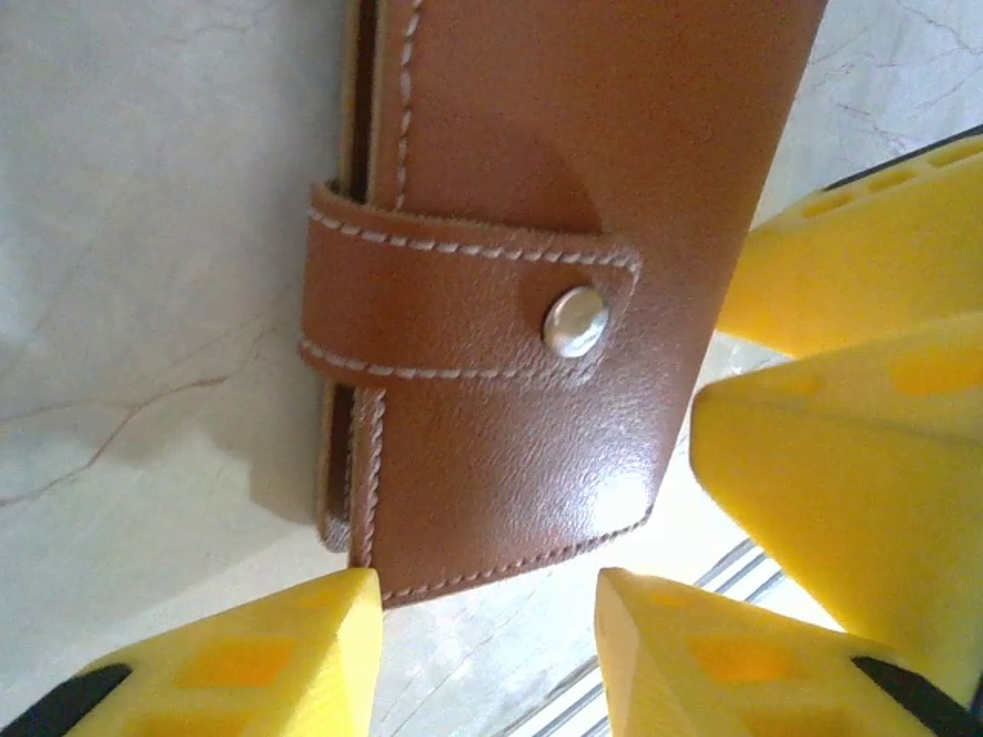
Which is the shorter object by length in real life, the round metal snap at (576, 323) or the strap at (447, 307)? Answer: round metal snap
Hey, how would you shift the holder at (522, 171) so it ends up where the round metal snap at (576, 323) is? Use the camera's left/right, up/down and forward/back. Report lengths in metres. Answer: 0.008 to the right, 0.017 down, 0.012 forward
